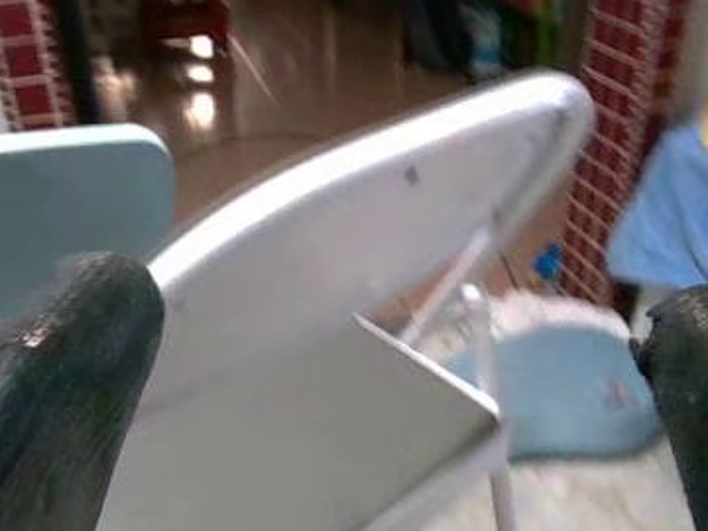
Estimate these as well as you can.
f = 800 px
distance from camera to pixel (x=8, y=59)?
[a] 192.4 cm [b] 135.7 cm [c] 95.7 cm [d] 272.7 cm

c

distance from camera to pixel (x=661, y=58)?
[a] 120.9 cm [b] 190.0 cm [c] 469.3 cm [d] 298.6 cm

a

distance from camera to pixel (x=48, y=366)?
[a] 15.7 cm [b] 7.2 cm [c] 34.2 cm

b

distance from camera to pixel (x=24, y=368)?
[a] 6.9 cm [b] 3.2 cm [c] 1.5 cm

a

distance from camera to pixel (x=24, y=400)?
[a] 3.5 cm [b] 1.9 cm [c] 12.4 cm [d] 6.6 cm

d

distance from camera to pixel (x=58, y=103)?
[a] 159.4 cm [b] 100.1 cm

b

